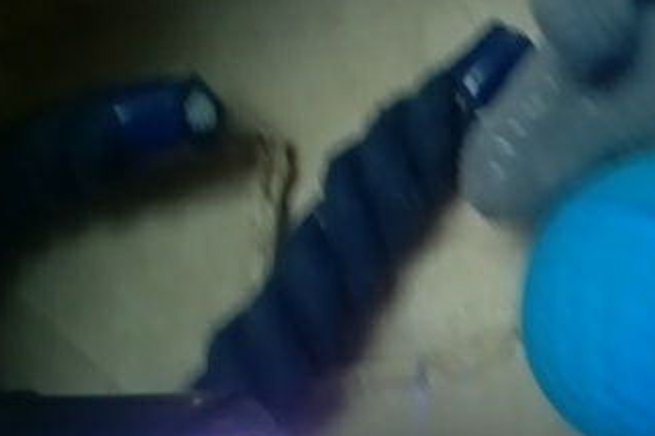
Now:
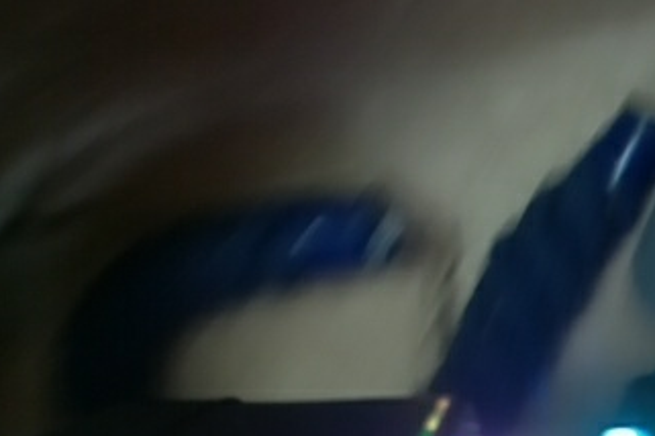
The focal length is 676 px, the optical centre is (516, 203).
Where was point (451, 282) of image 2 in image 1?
[288, 208]
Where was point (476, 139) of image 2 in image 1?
[318, 55]
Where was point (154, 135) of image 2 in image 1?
out of view
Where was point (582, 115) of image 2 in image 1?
[424, 25]
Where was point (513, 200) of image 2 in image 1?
[353, 115]
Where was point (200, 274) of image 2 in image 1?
[15, 180]
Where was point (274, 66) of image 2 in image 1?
out of view
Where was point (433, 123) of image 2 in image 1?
[276, 40]
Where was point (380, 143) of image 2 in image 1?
[222, 63]
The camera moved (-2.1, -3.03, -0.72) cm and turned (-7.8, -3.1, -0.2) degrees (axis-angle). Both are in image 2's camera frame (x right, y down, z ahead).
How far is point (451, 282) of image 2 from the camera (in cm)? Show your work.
Match in image 1: (288, 208)
Lens distortion: small
With the camera's turn undone = (288, 208) rotated by (7.8, 3.1, 0.2) degrees = (327, 115)
Parallax in y = 115 - 282 = -167 px
Pixels from centre = 115 - 203 = -88 px
Depth = (focal length · move down - pixels from centre · move ahead) / parallax = (676 · (-3.03) - (-88) · (-0.72)) / (-167) = (-2048.28 - 63.36) / (-167) = -2111.64 / (-167) = 12.6 cm
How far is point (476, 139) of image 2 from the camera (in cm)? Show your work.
Match in image 1: (318, 55)
Lens distortion: small
With the camera's turn undone = (318, 55) rotated by (7.8, 3.1, 0.2) degrees = (351, -43)
Parallax in y = -43 - 139 = -182 px
Pixels from centre = -43 - 203 = -246 px
Depth = (focal length · move down - pixels from centre · move ahead) / parallax = (676 · (-3.03) - (-246) · (-0.72)) / (-182) = (-2048.28 - 177.12) / (-182) = -2225.4 / (-182) = 12.2 cm
